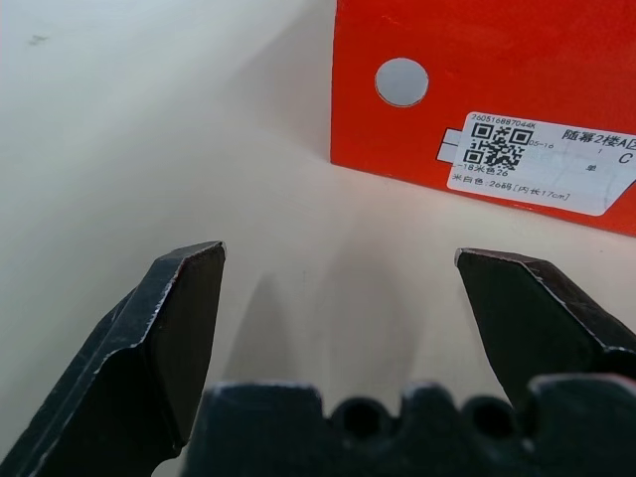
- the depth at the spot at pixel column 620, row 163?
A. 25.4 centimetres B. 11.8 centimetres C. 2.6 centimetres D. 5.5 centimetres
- B.
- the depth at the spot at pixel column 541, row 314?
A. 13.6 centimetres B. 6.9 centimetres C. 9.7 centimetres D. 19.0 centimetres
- B.
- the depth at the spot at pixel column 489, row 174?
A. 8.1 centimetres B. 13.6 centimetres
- B.
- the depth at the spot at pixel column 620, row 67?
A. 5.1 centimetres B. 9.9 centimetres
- B.
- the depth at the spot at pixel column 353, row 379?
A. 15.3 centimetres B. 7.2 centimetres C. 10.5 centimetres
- C.
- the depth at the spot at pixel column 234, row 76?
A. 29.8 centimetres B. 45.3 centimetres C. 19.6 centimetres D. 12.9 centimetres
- C.
